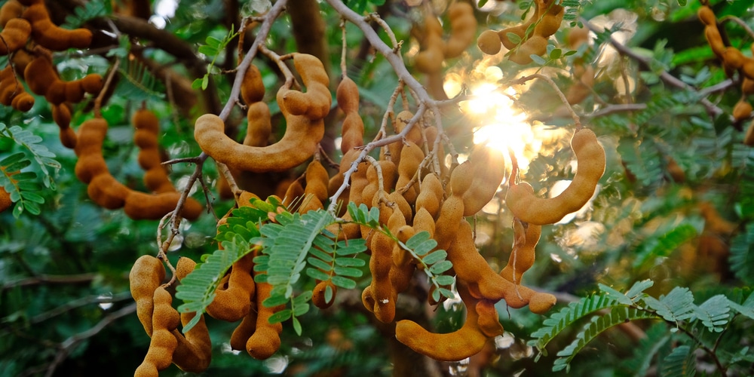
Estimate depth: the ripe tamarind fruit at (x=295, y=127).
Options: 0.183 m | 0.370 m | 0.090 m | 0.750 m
0.750 m

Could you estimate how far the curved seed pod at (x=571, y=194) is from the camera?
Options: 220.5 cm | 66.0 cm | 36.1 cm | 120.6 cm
66.0 cm

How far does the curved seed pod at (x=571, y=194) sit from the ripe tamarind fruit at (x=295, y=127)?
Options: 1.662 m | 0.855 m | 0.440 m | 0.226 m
0.226 m

